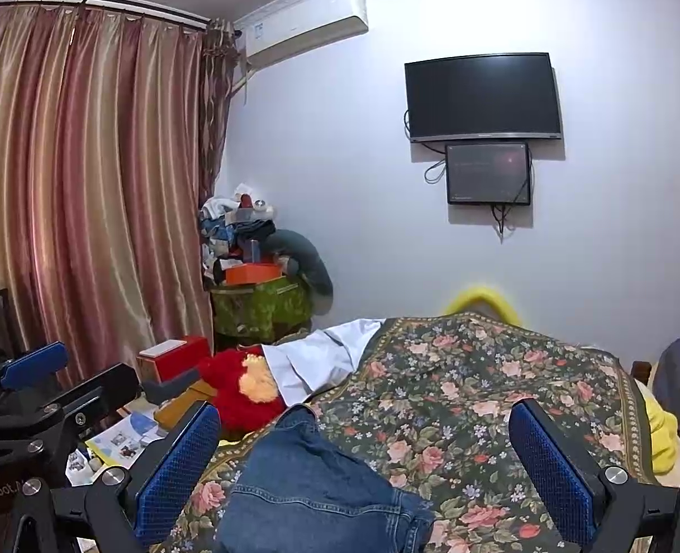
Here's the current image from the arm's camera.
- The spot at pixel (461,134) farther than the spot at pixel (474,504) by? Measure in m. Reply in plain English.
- Around 1.05 m, I think.
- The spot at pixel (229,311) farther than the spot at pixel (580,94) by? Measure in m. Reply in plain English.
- Around 0.69 m, I think.
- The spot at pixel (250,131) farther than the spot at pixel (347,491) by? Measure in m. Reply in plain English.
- Around 1.75 m, I think.
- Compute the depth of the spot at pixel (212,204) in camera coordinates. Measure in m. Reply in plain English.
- Around 2.04 m.
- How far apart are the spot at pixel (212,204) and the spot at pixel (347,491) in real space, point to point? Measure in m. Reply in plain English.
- Best guess: 1.98 m.
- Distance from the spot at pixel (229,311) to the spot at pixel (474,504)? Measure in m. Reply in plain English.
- My estimate is 1.66 m.
